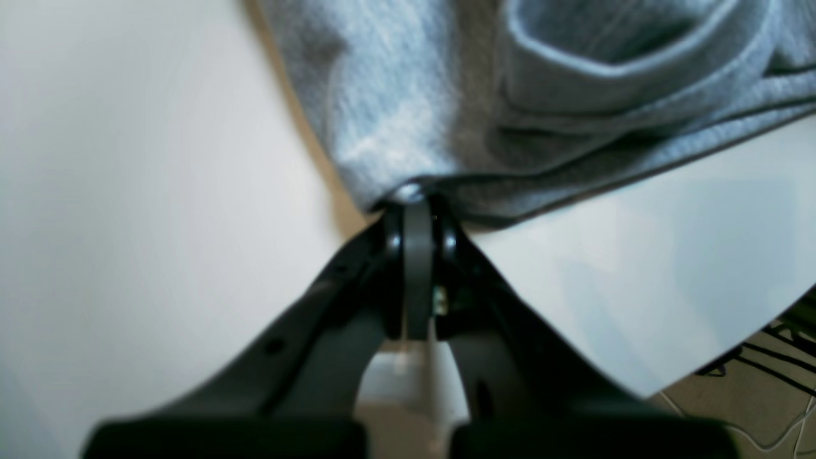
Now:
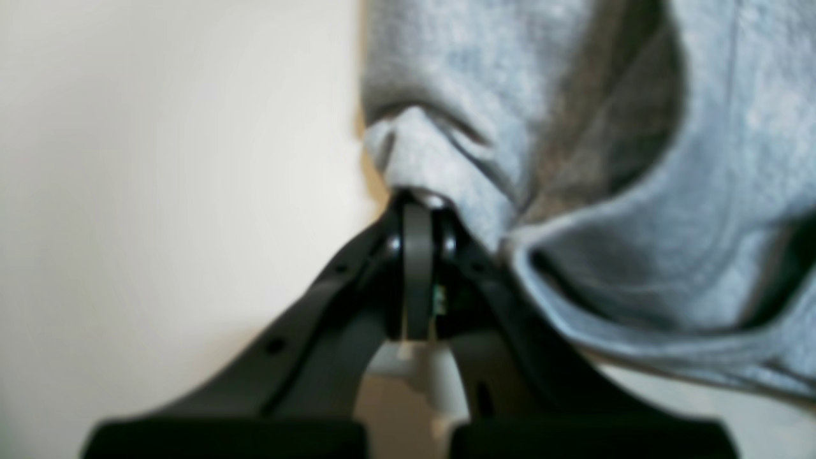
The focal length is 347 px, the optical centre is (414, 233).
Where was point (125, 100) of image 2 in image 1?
out of view
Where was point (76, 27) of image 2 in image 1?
out of view
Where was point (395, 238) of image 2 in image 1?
on the gripper
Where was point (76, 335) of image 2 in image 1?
out of view
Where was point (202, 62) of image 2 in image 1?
out of view
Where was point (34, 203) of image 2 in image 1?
out of view
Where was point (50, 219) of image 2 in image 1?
out of view
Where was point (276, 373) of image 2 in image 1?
on the gripper
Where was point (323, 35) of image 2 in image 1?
out of view
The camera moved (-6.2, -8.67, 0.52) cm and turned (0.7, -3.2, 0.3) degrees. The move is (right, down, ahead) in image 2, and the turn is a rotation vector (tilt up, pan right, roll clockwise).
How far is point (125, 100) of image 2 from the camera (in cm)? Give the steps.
In image 1: out of view, so can't triangulate
Depth ≈ 13.8 cm
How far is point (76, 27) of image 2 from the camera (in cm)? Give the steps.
In image 1: out of view, so can't triangulate
Depth ≈ 13.5 cm
